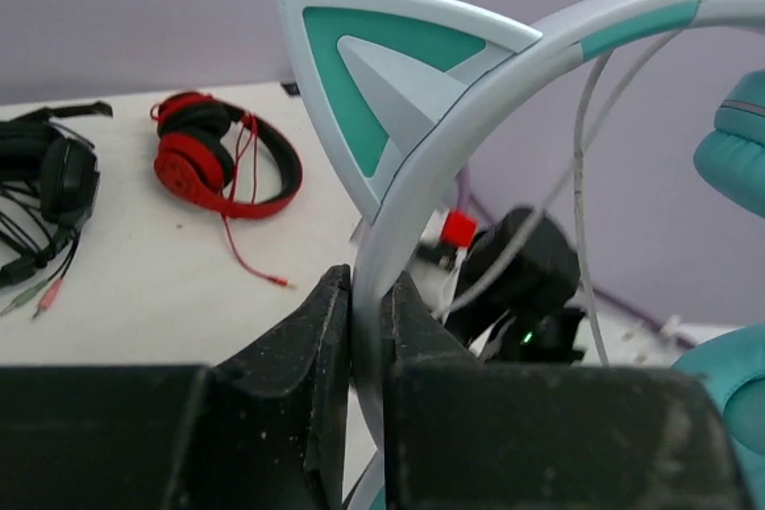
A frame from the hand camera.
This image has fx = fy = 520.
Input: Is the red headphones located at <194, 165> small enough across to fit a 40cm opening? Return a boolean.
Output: true
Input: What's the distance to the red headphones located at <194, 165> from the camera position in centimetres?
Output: roughly 58.3cm
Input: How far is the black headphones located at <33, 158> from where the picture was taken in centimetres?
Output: roughly 50.6cm
